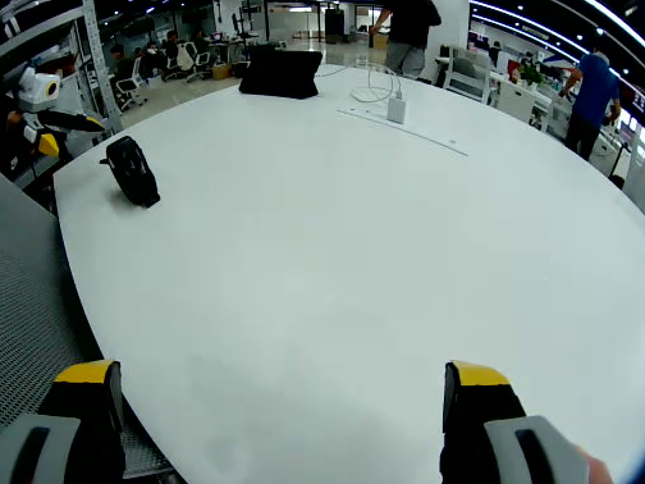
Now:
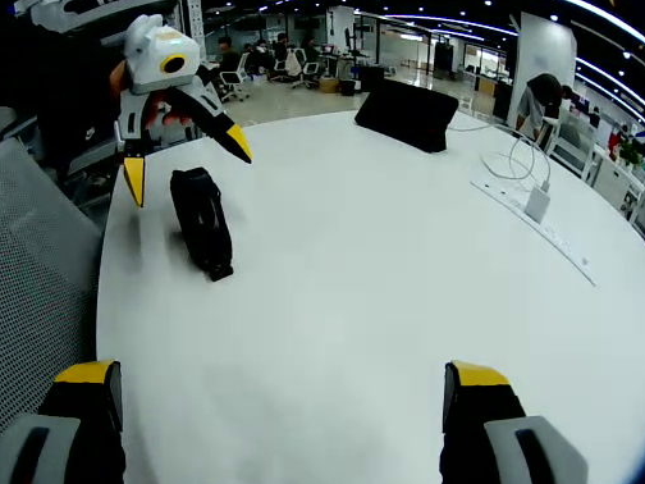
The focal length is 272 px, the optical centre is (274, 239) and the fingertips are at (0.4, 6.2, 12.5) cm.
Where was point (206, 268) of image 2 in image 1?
[141, 203]
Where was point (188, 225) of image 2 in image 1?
[124, 175]
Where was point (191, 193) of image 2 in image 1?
[122, 152]
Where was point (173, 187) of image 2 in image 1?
[109, 153]
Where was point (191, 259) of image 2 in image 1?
[129, 204]
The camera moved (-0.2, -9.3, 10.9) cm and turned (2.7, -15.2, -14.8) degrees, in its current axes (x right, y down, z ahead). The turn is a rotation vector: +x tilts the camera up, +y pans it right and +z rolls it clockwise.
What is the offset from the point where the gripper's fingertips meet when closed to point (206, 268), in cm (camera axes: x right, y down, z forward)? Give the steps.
In image 1: (141, 203)
Lens distortion: too large to triangulate
Depth ≈ 26.3 cm
Right of the camera ≈ -6.7 cm
Down from the camera ≈ 2.9 cm
Offset = (right, down, depth) − fingertips = (-6.7, 2.9, 26.3) − (0.4, 6.2, 12.5) = (-7.1, -3.3, 13.8) cm
Between the fingers? no
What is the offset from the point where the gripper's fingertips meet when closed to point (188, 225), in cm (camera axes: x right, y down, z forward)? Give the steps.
In image 1: (124, 175)
Lens distortion: too large to triangulate
Depth ≈ 24.7 cm
Right of the camera ≈ -8.0 cm
Down from the camera ≈ -1.2 cm
Offset = (right, down, depth) − fingertips = (-8.0, -1.2, 24.7) − (0.4, 6.2, 12.5) = (-8.4, -7.4, 12.2) cm
Between the fingers? no
